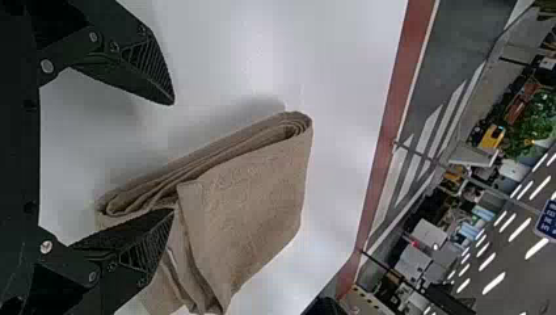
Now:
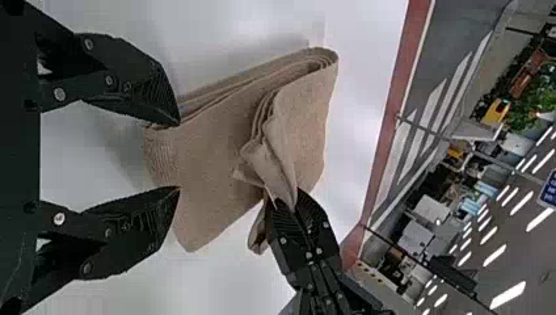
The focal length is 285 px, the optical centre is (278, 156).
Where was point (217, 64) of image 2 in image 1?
[197, 131]
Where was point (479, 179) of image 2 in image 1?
[476, 203]
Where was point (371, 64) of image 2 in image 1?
[360, 112]
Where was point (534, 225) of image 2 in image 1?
[532, 252]
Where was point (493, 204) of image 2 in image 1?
[491, 229]
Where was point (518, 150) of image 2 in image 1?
[514, 175]
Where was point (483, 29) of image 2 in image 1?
[478, 58]
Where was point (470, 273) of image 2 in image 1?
[468, 302]
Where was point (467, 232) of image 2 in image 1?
[465, 258]
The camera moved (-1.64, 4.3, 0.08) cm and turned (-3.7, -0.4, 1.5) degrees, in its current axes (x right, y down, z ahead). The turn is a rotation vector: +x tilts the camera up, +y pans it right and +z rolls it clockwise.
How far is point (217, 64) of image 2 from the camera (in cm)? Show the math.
Same point in image 1: (197, 131)
Lens distortion: small
With the camera's turn undone = (197, 131) rotated by (3.7, 0.4, -1.5) degrees = (198, 115)
Shift in y = 115 - 64 = 51 px
Pixels from centre = 115 - 156 = -41 px
Depth = (focal length × move down - pixels from centre × move ahead) / shift = (285 × 4.3 - (-41) × 0.08) / 51 = (1225.5 - (-3.28)) / 51 = 1228.78 / 51 = 24.1 cm
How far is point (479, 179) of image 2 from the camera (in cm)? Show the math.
Same point in image 1: (476, 203)
Lens distortion: small
With the camera's turn undone = (476, 203) rotated by (3.7, 0.4, -1.5) degrees = (478, 179)
Shift in x = 478 - 479 = -1 px, too small to triangulate
Depth by eye ≈ 846.2 cm
